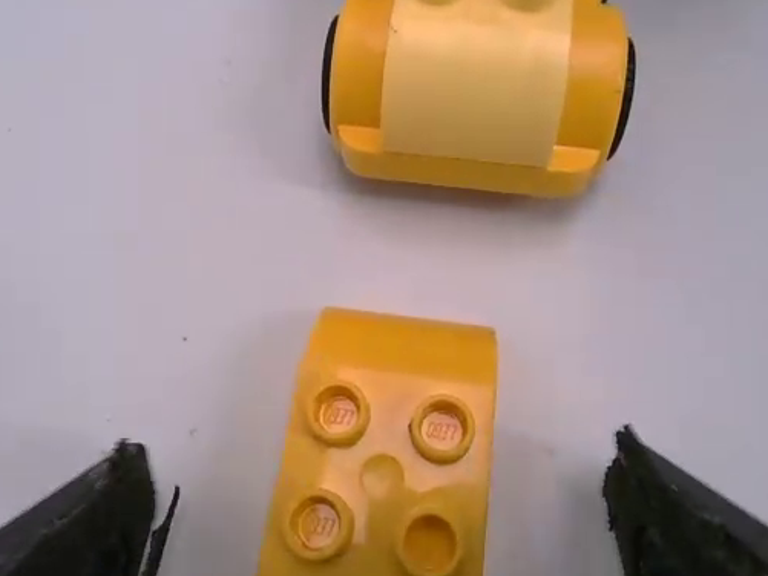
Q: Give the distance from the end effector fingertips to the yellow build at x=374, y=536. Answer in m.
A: Roughly 0.013 meters.
